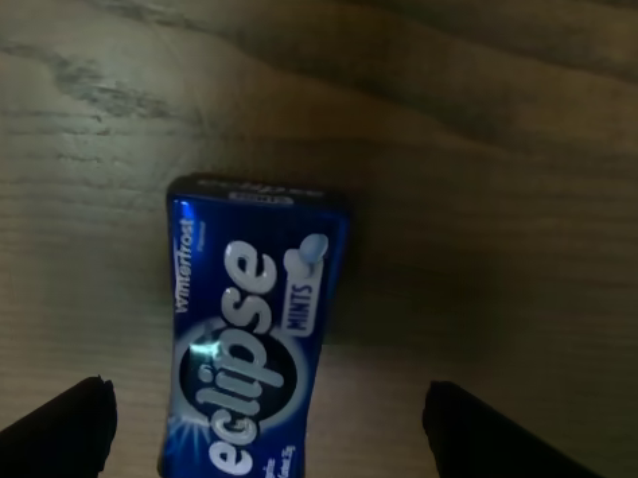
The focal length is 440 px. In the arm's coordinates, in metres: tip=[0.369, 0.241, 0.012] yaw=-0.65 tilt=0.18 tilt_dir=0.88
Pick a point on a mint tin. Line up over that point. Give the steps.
Mint tin: at (249, 335)
Going straight down, the gripper lands at: (276, 381)
Gap right in the picture: about -0.006 m
Gap up in the picture: about 0.012 m
Picture right, in the arm's axes = (cos(yaw), sin(yaw)) = (cos(-0.65), sin(-0.65)) = (0.796, -0.605)
Picture up, in the arm's axes = (-sin(yaw), cos(yaw)) = (0.605, 0.796)
Move = gap right * picture right + gap up * picture up = -0.006 * (0.796, -0.605) + 0.012 * (0.605, 0.796) = (0.002, 0.013) m
New position = tip + move = (0.369, 0.241) + (0.002, 0.013) = (0.371, 0.254) m
Length of the move = sqrt(0.002^2 + 0.013^2) = 0.013 m
Already lined up (within 0.02 m)? 0.013 < 0.02, so yes
